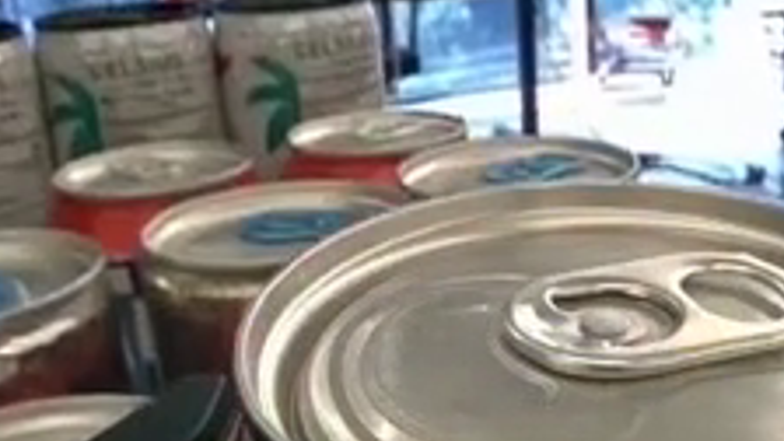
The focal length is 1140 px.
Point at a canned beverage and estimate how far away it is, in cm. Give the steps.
Location: (131, 68)
Edges: (43, 90), (216, 65)
Apparent span = sqrt((216 - 43)^2 + (90 - 65)^2) = 175 px
True span ≈ 5.4 cm
Distance = focal length * true span / apparent span = 1140 * 5.4 / 175 = 35.2 cm
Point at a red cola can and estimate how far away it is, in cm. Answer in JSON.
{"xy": [348, 148], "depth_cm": 32.8}
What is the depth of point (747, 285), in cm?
9.4
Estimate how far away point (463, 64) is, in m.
4.443
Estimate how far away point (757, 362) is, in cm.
8.6
